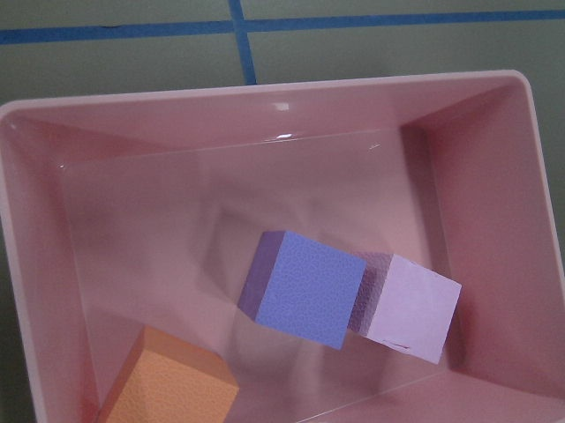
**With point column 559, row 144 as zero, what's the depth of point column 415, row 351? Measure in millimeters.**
-144 mm

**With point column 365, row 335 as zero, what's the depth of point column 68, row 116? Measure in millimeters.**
-74 mm

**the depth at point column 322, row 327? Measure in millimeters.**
267 mm

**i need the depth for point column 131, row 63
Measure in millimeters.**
299 mm

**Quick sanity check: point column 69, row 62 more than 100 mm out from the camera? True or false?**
True

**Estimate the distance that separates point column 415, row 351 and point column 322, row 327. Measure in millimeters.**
76 mm

